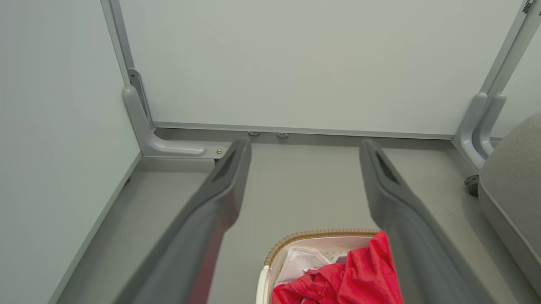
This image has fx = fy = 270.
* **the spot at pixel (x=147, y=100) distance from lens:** 29.9 in.
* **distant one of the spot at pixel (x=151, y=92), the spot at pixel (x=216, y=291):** The spot at pixel (x=151, y=92).
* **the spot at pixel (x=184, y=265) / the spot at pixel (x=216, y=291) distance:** 20.9 in.
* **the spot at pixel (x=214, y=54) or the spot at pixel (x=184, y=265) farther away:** The spot at pixel (x=214, y=54).
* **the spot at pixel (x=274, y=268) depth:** 17.3 in.
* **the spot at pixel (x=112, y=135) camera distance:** 22.7 in.
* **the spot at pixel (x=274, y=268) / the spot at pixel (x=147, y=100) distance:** 22.5 in.
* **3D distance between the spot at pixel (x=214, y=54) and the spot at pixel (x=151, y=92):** 8.2 in.
